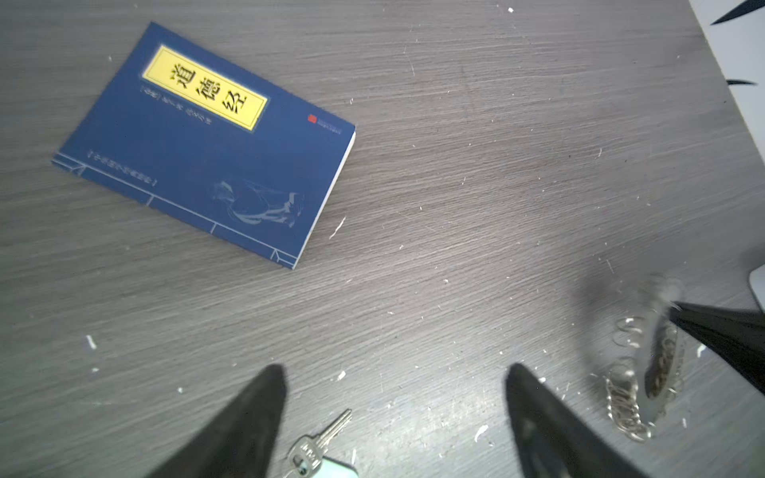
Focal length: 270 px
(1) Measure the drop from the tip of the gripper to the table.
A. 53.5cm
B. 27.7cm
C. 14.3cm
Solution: C. 14.3cm
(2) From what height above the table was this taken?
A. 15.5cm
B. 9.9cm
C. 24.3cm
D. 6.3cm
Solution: C. 24.3cm
